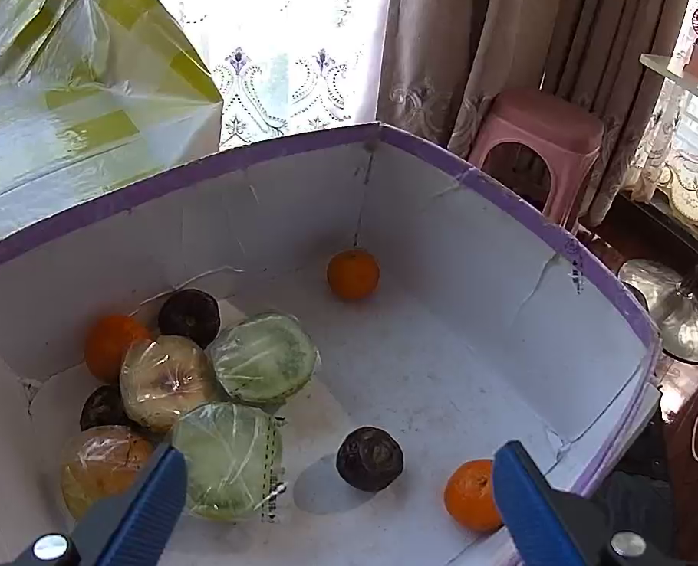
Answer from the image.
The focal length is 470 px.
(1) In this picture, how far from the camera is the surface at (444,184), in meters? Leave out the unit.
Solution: 0.312
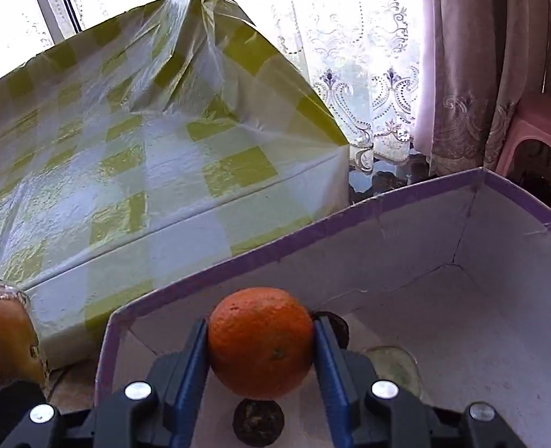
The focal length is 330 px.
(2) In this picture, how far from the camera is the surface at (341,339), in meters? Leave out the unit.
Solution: 0.246
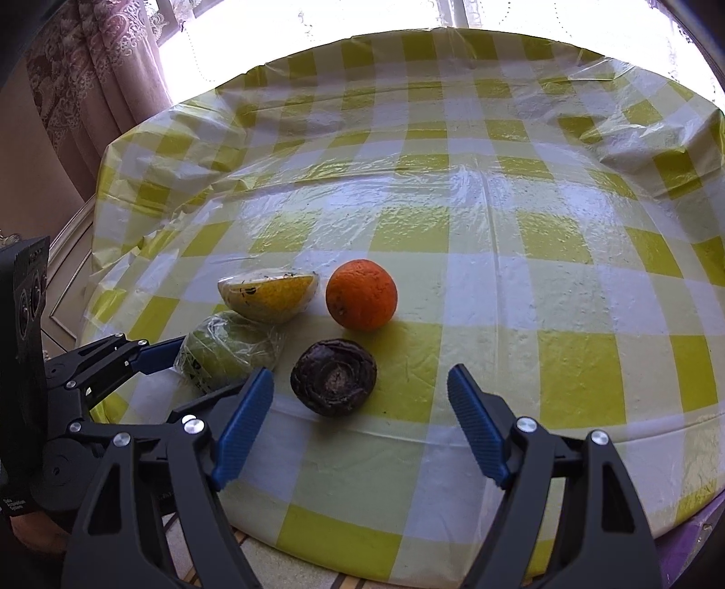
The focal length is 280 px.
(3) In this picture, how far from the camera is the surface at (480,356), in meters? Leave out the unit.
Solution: 0.134
